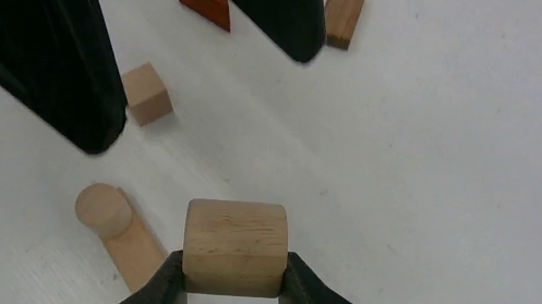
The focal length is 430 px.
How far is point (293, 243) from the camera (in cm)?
29.9
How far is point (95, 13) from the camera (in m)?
0.077
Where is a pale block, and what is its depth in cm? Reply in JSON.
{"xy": [235, 244], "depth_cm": 12.5}
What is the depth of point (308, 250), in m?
0.297
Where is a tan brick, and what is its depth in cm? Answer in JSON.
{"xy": [346, 12], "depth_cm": 34.8}
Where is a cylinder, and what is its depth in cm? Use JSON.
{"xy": [104, 206], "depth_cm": 26.5}
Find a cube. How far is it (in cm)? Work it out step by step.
Pixel: (147, 94)
Opposite edges: (133, 70), (158, 119)
Size in the image = sqrt((158 - 133)**2 + (119 - 70)**2) = 55 px
Real size ~ 4.0 cm
Distance = focal length * real size / size in the image = 430 * 4.0 / 55 = 31.3 cm
